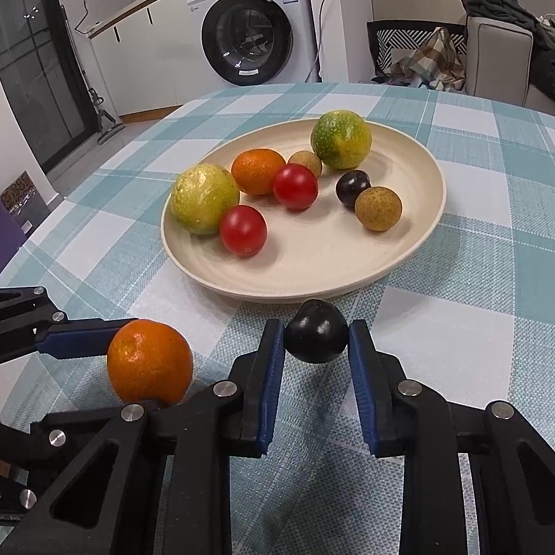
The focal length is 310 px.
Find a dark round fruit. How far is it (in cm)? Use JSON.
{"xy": [317, 332], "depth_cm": 11.5}
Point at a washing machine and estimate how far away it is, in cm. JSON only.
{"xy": [253, 35], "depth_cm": 131.4}
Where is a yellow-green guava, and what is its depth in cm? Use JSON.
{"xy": [205, 199], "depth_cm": 19.8}
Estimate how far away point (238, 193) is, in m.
0.216
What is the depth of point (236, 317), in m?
0.171
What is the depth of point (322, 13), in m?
1.055
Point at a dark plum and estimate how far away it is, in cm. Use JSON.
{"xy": [352, 187], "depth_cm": 20.7}
